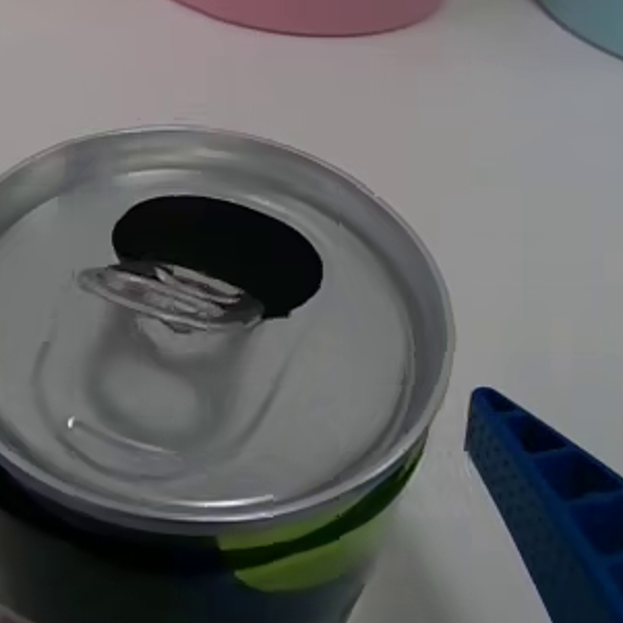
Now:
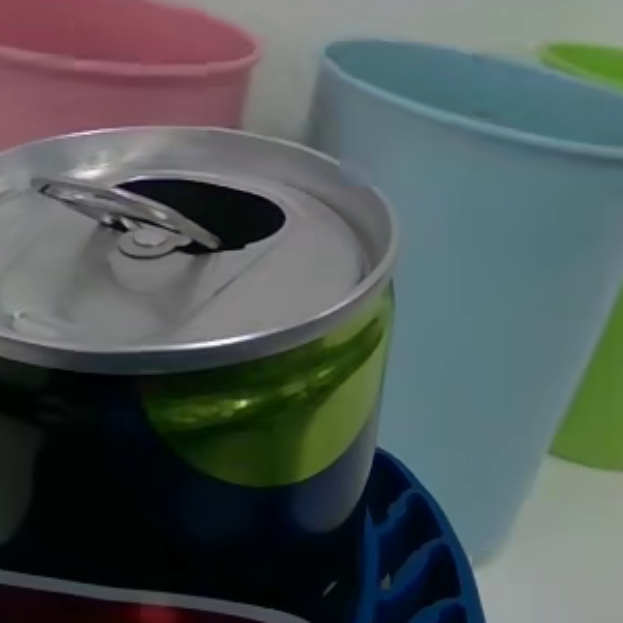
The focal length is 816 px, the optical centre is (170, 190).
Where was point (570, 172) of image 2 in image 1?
out of view
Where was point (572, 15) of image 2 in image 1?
out of view
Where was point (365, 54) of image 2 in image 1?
out of view
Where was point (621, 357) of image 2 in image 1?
out of view
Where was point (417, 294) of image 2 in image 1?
out of view
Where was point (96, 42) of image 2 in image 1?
out of view
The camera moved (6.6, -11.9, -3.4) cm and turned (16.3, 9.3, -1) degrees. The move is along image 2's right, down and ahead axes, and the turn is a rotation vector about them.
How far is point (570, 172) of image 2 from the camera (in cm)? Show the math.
Match in image 1: out of view, so can't triangulate
Estimated depth ≈ 29.5 cm
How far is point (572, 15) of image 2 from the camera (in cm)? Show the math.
Match in image 1: out of view, so can't triangulate
Estimated depth ≈ 52.8 cm
